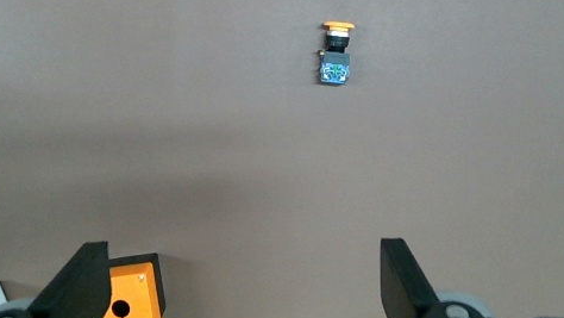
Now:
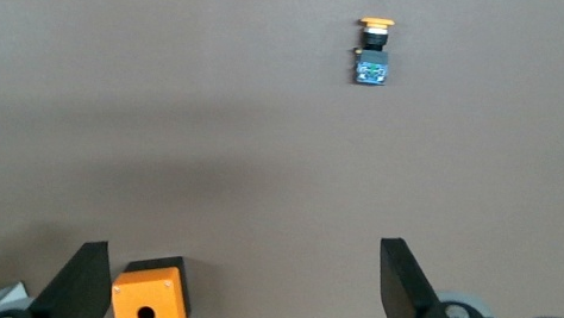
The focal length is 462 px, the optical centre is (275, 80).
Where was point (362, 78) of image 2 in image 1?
[325, 78]
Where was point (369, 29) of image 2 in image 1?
[331, 32]
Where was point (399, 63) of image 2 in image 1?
[360, 64]
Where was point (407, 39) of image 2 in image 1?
[368, 42]
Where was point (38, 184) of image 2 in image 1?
[16, 184]
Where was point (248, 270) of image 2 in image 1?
[220, 265]
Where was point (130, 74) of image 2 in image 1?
[106, 77]
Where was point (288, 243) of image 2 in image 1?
[259, 238]
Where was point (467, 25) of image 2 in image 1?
[423, 28]
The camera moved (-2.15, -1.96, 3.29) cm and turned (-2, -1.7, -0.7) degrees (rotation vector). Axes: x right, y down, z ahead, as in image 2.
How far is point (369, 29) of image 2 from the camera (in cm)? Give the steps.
Match in image 1: (331, 32)
Lens distortion: small
Corrected for the turn = (331, 32) rotated by (2, 1.7, 0.7) degrees = (346, 16)
Shift in x = 346 − 369 = -23 px
Pixels from centre = 346 − 275 = 71 px
Depth = (focal length × move right − pixels from centre × move ahead) ÷ shift = (462 × (-2.15) − 71 × 3.29) ÷ (-23) = (-993.3 − 233.59) ÷ (-23) = -1226.89 ÷ (-23) = 53.3 cm
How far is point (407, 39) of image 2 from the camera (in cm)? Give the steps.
Match in image 1: (368, 42)
Lens distortion: small
Corrected for the turn = (368, 42) rotated by (2, 1.7, 0.7) degrees = (383, 27)
Shift in x = 383 − 407 = -24 px
Pixels from centre = 383 − 275 = 108 px
Depth = (focal length × move right − pixels from centre × move ahead) ÷ shift = (462 × (-2.15) − 108 × 3.29) ÷ (-24) = (-993.3 − 355.32) ÷ (-24) = -1348.62 ÷ (-24) = 56.2 cm
